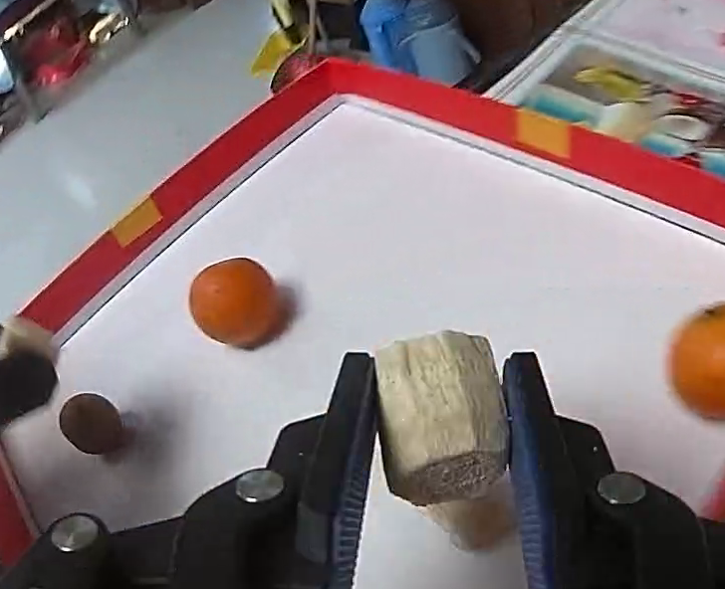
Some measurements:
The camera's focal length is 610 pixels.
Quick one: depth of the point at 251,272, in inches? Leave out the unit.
8.8
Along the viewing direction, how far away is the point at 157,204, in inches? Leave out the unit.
11.2
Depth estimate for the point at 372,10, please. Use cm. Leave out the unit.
159.3
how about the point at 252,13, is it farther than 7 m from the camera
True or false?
False
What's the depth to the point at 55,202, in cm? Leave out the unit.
224.7
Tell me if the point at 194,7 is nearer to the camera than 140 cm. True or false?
False
